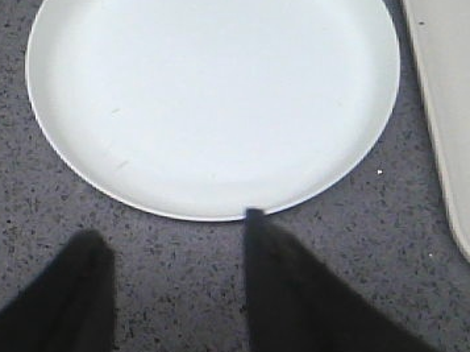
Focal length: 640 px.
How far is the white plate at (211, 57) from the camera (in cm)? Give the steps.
True size ≈ 18.3 cm
Edges: (26, 65), (398, 65)
Apparent size = 398 − 26 = 372 px
Distance = focal length × true size / apparent size = 640 × 18.3 / 372 = 31.5 cm
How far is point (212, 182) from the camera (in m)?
0.31
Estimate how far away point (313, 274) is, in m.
0.10
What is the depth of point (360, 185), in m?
0.31
